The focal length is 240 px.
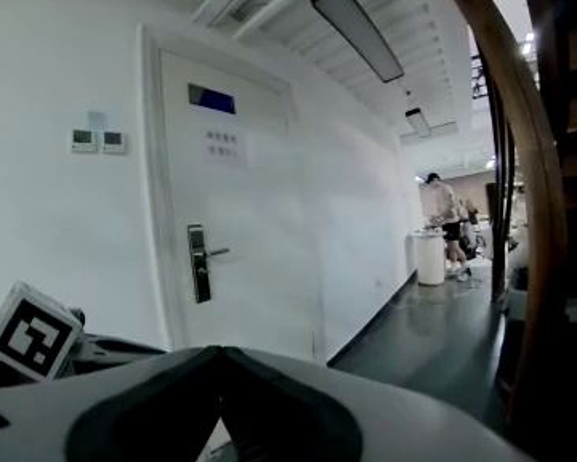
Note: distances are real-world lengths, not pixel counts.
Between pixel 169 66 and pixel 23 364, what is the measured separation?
1.233m

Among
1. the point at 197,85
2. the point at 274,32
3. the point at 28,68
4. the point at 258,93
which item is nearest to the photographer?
the point at 28,68

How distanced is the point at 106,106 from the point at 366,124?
284.8cm

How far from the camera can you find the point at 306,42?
1716 mm

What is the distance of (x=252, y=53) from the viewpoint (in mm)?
1374

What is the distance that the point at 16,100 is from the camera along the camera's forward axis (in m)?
0.412

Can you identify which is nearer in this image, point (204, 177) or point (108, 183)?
point (108, 183)

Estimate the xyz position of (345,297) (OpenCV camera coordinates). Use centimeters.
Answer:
(46.7, 52.7, 194.0)

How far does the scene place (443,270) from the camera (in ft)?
11.314

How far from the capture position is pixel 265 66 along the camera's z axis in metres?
1.459

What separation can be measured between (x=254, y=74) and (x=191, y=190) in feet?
2.982

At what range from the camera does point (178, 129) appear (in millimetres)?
917

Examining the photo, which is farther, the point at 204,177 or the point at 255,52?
the point at 255,52

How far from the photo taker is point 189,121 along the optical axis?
3.162ft

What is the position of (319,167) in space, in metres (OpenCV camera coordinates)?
(0.240, -0.467, 1.798)

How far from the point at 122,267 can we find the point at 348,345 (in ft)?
6.062

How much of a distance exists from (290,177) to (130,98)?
99.4 centimetres

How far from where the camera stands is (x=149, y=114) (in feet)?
2.598

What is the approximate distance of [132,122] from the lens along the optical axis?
2.467ft

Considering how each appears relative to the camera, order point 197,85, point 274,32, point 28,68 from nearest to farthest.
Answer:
point 28,68 < point 197,85 < point 274,32

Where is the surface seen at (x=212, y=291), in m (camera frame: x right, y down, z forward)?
(-0.322, 0.264, 0.984)

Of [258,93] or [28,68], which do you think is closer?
[28,68]

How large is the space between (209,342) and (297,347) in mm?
661
